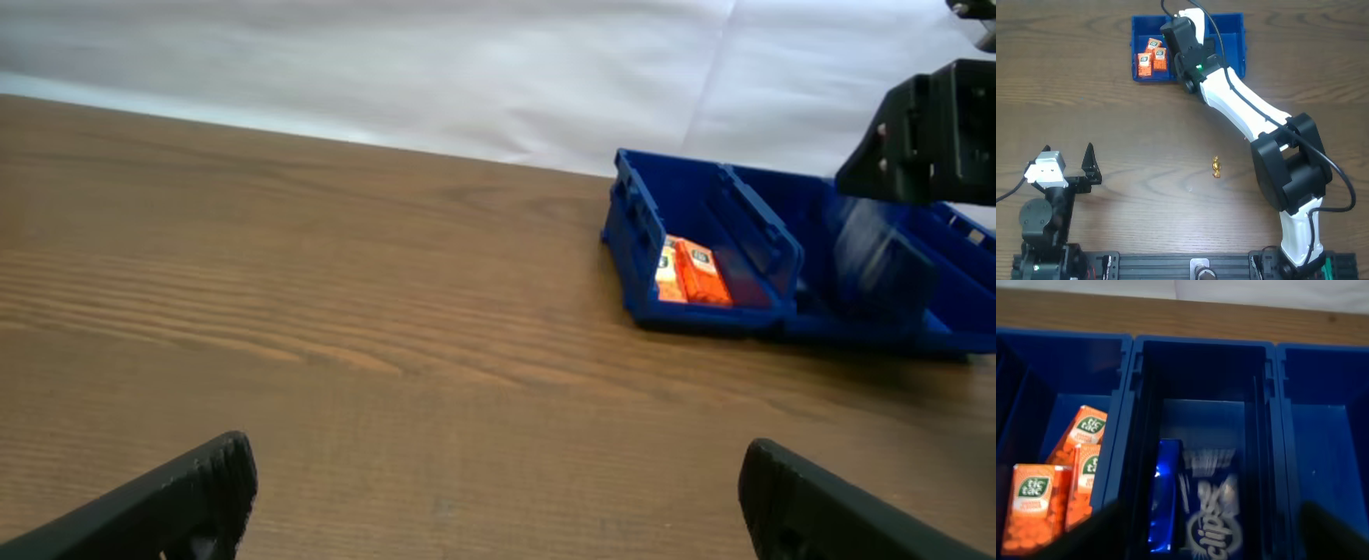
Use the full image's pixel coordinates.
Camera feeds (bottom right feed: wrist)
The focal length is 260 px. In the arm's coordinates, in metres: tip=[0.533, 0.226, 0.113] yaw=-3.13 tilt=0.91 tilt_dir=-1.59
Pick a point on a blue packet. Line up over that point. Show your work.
Blue packet: at (1203, 512)
Where the gripper would land: (1212, 516)
Gap right in the picture: about -0.006 m
Gap up in the picture: about 0.002 m
Picture right, in the arm's axes = (cos(yaw), sin(yaw)) = (cos(-3.13), sin(-3.13)) = (-1.000, -0.012)
Picture up, in the arm's axes = (-sin(yaw), cos(yaw)) = (0.012, -1.000)
Move = gap right * picture right + gap up * picture up = -0.006 * (-1.000, -0.012) + 0.002 * (0.012, -1.000) = (0.006, -0.002) m
Target = tip + move = (0.533, 0.226) + (0.006, -0.002) = (0.539, 0.224) m
Distance to move = sqrt(0.006^2 + (-0.002)^2) = 0.006 m
Already lined up (within 0.02 m)? 0.006 < 0.02, so yes
